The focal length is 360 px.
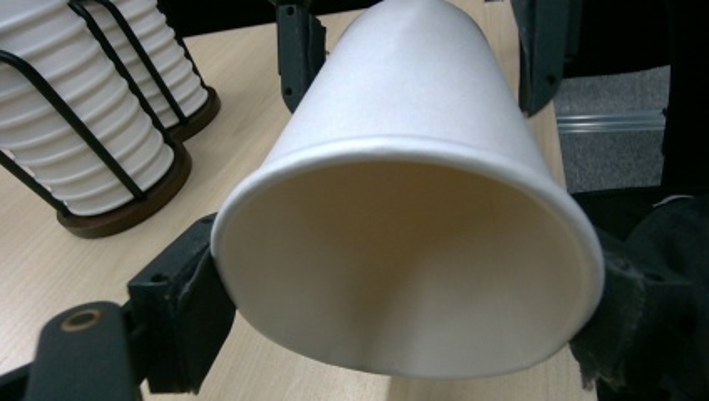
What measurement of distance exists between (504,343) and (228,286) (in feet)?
0.210

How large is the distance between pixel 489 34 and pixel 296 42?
0.276 m

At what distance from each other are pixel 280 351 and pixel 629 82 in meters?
1.338

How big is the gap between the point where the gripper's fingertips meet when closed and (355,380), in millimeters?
81

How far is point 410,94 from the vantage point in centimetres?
6.1

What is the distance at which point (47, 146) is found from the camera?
8.78 inches

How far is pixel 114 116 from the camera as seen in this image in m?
0.239

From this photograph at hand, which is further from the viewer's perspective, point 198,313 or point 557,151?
point 557,151

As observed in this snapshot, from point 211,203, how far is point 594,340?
24.6 centimetres

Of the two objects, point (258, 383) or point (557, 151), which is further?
point (557, 151)

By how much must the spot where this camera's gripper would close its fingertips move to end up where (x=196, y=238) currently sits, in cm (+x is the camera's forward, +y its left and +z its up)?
(-3.6, 4.4, -0.1)

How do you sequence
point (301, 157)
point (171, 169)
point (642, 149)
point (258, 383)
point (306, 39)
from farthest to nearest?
1. point (642, 149)
2. point (171, 169)
3. point (258, 383)
4. point (306, 39)
5. point (301, 157)

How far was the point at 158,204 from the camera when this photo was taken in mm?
267

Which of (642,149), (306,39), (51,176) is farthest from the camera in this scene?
(642,149)

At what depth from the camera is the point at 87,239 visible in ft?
0.876

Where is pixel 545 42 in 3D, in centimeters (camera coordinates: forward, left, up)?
(10.9, -5.8, 4.8)

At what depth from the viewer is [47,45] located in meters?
0.203

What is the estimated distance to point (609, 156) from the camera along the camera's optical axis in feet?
3.028

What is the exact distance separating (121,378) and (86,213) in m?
0.264

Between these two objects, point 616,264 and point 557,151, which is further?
point 557,151

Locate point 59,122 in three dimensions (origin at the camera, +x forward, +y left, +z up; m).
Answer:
(0.217, 0.178, 0.047)

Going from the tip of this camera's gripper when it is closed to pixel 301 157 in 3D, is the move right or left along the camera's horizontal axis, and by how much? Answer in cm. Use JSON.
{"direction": "left", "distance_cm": 1.8}

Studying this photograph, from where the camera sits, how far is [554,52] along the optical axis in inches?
4.28

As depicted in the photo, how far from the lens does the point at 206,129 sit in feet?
1.121

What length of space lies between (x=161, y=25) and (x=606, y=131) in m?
1.088

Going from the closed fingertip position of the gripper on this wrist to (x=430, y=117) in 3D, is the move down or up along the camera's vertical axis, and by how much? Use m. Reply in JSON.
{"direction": "up", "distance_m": 0.020}

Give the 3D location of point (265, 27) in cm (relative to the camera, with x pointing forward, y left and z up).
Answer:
(51.3, 12.7, 24.7)
